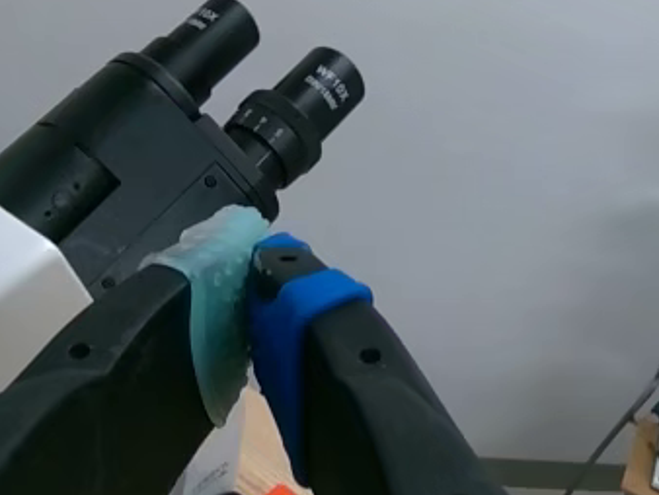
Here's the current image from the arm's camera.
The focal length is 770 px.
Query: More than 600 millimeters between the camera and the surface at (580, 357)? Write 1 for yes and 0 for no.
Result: 1
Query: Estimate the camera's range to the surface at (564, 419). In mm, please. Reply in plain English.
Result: The distance from the camera to the surface at (564, 419) is 1549 millimeters.
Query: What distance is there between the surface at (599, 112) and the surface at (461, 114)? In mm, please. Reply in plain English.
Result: The 3D distance between the surface at (599, 112) and the surface at (461, 114) comes to 217 millimeters.
